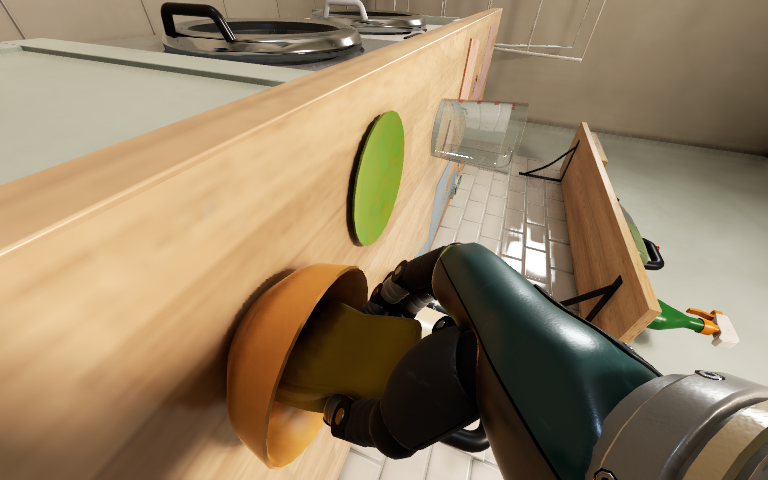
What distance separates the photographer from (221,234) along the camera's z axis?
13.8 centimetres

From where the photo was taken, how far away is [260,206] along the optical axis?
0.158 metres

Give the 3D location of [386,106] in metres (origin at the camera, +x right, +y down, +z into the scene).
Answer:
(0.002, -0.131, 0.291)

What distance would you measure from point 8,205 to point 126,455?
104 millimetres

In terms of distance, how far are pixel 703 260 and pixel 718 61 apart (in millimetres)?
1308

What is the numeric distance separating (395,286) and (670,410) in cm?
13.7

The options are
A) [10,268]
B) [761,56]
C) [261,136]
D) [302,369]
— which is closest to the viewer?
[10,268]

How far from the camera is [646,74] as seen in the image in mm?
1673

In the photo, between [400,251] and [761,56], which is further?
[761,56]

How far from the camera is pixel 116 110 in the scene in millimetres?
295

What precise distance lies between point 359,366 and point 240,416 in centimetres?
6.1

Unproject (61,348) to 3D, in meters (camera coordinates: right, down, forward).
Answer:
(-0.098, 0.033, 0.091)

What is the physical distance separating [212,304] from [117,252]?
0.053 meters

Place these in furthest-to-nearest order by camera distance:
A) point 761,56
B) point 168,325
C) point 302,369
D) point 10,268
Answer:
1. point 761,56
2. point 302,369
3. point 168,325
4. point 10,268

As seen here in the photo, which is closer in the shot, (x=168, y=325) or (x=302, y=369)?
(x=168, y=325)

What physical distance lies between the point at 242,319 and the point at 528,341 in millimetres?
150

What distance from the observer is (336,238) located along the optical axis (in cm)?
26.0

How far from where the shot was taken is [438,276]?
0.128 metres

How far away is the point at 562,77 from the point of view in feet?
5.962

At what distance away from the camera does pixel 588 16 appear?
161.9 centimetres

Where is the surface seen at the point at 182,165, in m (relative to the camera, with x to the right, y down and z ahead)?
(-0.076, -0.028, 0.112)

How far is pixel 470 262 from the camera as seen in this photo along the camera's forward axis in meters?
0.118

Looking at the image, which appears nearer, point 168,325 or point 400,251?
point 168,325
